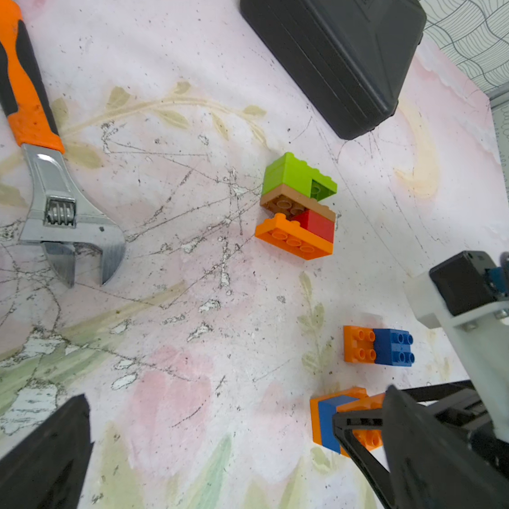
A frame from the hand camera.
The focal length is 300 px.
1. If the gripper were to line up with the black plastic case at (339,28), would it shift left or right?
Right.
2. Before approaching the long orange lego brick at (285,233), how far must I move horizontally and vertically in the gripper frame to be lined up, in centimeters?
Right: 3.9cm, down: 2.1cm.
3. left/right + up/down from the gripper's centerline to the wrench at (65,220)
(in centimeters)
Left: 10.2cm, up: 1.7cm.
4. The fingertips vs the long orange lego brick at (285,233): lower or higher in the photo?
Lower.
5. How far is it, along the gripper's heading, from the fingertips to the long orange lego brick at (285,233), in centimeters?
16.6cm.
